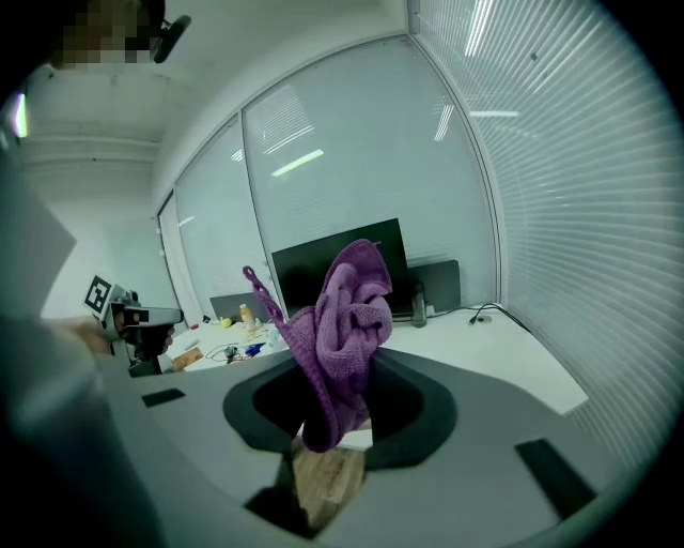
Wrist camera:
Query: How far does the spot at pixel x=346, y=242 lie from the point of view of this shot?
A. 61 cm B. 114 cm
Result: A
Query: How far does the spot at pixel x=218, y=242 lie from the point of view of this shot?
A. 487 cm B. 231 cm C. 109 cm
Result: C
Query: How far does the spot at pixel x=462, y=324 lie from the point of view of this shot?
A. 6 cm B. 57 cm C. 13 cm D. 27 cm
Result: B
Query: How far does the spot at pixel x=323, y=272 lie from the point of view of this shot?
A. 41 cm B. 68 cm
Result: B
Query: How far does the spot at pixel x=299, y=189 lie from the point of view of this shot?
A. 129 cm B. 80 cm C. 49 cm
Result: B
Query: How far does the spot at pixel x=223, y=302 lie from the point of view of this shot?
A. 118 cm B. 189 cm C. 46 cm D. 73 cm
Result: A
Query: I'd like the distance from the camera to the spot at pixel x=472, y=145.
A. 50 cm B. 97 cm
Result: A
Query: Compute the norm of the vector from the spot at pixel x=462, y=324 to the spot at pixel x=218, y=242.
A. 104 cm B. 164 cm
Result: B
